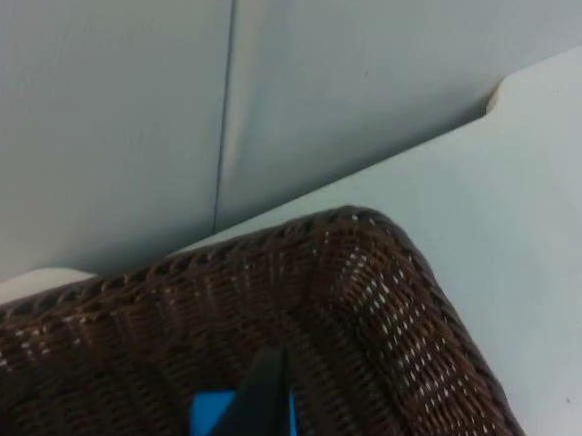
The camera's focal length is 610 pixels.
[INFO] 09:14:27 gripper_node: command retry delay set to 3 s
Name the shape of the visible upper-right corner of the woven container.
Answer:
Rounded
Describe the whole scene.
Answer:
A dark brown woven basket sits on a white surface beside pale grey panels. Inside the basket is a bright blue object, partly hidden by a dark, blurry shape at the bottom of the view.
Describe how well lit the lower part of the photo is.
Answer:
Dim and heavily shadowed
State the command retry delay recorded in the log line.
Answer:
The command retry delay is 3 s.
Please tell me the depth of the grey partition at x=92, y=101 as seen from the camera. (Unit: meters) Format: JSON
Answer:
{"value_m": 0.300}
